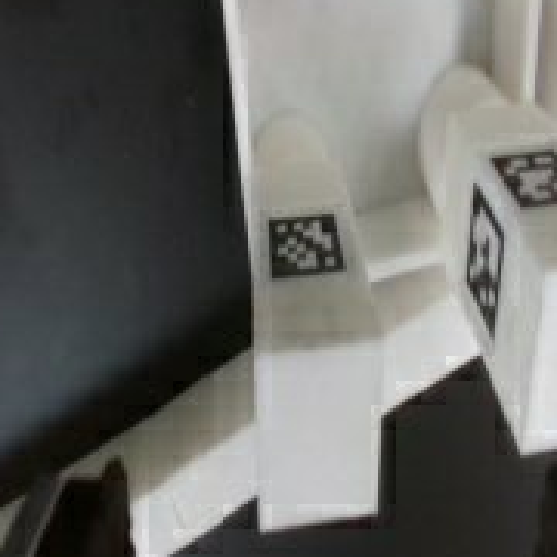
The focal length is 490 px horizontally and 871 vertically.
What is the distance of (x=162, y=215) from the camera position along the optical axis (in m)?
0.197

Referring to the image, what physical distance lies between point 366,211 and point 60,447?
0.483 ft

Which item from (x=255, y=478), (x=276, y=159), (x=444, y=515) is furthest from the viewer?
(x=444, y=515)

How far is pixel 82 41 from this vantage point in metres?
0.177

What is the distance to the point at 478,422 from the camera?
23.9cm

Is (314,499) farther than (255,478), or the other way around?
(255,478)

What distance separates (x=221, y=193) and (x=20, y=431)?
109 millimetres

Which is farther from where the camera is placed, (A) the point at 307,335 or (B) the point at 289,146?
(B) the point at 289,146

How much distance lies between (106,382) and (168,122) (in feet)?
0.241

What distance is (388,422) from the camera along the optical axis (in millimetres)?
235

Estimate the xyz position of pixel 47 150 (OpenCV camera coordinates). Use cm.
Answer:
(-8.6, -2.7, 18.7)

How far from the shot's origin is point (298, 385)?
114 millimetres

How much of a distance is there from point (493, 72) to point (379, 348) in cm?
10.8

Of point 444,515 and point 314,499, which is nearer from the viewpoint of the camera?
point 314,499

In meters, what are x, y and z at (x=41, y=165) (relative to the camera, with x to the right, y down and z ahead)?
(-0.089, -0.024, 0.189)

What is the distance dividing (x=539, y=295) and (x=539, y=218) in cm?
1.6

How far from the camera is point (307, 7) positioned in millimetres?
176

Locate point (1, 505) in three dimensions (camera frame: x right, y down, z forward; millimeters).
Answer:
(-126, 58, 232)

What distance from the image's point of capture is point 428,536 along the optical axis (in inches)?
10.16

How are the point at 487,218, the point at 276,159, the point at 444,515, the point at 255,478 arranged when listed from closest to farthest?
the point at 487,218 → the point at 276,159 → the point at 255,478 → the point at 444,515

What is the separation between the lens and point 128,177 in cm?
19.2

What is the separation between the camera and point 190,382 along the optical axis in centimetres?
22.0
